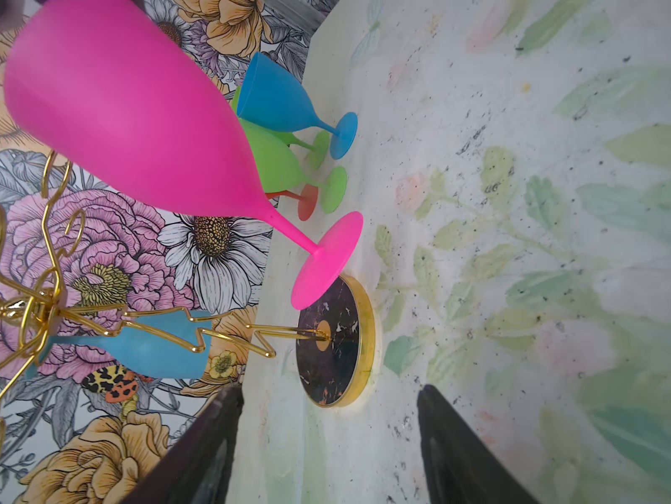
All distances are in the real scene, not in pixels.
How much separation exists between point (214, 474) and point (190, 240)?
613 millimetres

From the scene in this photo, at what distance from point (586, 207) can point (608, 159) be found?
0.030m

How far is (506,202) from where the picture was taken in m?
0.228

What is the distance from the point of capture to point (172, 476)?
6.2 cm

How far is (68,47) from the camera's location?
109 mm

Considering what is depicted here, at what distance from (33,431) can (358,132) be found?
0.736 m

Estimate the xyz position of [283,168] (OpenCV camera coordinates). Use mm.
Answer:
(-73, -108, 385)

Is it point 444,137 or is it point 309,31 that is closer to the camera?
point 444,137

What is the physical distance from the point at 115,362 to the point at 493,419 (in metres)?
0.650

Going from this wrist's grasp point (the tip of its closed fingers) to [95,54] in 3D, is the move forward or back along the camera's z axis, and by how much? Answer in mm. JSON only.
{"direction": "forward", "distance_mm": 17}

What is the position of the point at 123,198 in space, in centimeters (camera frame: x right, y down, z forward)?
(-42.1, -9.9, 54.9)

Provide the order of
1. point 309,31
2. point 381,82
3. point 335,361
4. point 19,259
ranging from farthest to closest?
1. point 309,31
2. point 19,259
3. point 381,82
4. point 335,361

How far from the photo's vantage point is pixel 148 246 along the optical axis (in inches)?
22.61

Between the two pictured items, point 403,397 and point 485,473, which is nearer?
point 485,473

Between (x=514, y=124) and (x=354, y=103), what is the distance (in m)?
0.286

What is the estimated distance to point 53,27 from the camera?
106mm

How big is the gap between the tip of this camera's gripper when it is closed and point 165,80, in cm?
14.7

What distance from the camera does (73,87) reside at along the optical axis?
113mm

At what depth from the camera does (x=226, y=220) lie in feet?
2.145

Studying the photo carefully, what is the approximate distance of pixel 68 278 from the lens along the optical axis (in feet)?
1.677

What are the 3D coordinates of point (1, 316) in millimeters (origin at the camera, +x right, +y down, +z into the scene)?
(-248, 44, 205)

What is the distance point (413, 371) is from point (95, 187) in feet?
2.065

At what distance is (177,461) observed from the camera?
0.215ft

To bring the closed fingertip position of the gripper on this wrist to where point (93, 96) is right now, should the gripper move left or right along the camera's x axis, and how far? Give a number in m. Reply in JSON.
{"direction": "left", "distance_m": 0.100}

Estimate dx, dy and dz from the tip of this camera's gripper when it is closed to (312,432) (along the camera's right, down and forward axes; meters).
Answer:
(-0.028, 0.177, 0.290)

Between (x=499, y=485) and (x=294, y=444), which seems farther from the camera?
(x=294, y=444)

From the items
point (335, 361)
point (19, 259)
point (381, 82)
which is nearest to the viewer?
point (335, 361)
